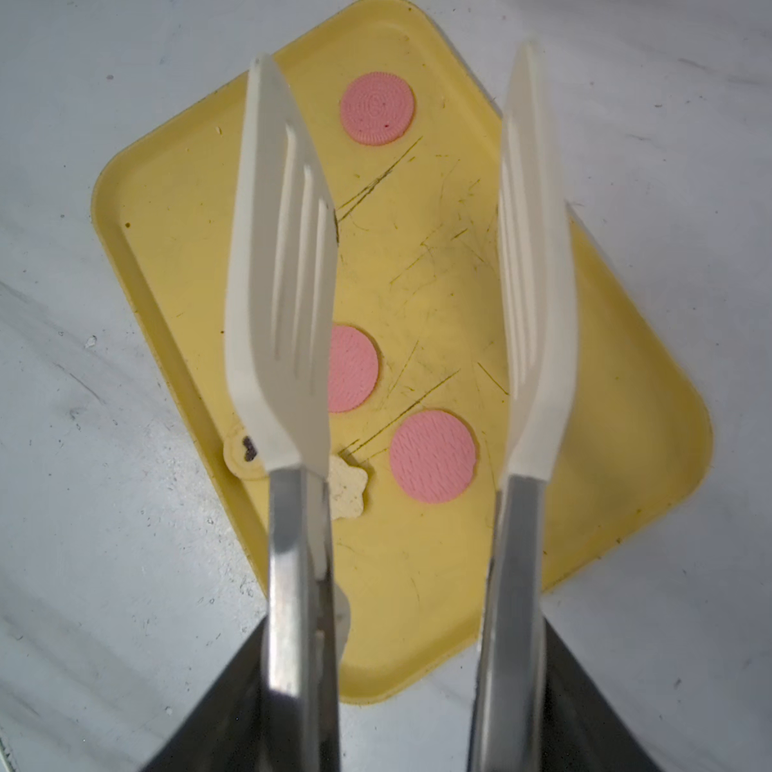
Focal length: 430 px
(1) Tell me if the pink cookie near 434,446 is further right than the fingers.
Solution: Yes
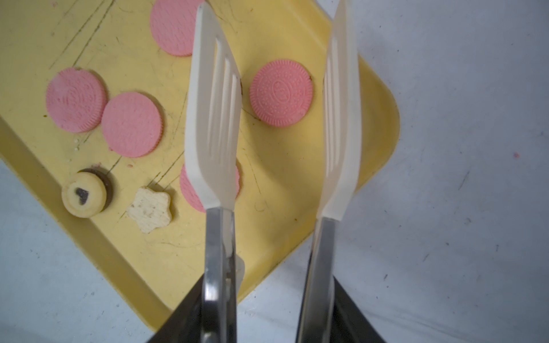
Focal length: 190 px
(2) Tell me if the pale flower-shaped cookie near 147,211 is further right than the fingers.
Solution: No
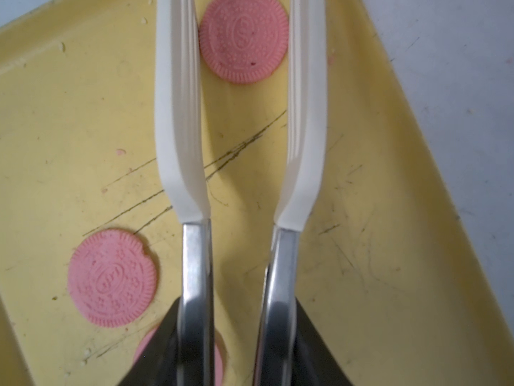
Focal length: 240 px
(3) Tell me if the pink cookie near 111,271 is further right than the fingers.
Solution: No
